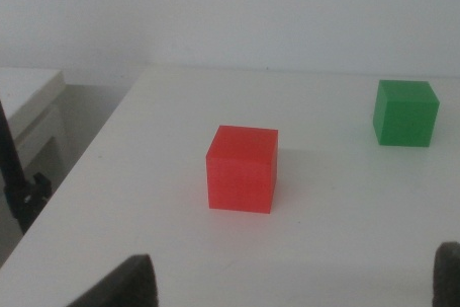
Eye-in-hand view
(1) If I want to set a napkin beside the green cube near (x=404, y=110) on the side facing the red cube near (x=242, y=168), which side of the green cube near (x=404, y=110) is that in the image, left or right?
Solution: left
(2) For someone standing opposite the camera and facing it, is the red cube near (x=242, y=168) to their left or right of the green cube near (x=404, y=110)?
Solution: right
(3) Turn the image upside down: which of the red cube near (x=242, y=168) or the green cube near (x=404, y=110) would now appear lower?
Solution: the green cube
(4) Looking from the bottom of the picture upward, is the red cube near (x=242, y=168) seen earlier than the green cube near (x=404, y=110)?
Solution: yes
